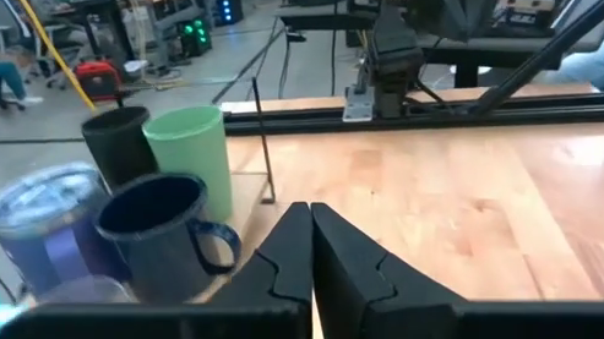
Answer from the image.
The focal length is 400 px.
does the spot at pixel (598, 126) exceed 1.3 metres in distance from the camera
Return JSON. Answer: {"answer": false}
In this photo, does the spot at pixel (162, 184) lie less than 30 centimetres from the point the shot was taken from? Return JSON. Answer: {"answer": false}
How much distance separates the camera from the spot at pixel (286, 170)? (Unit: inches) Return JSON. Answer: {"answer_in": 24.7}
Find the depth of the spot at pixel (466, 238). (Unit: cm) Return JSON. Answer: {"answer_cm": 45.3}
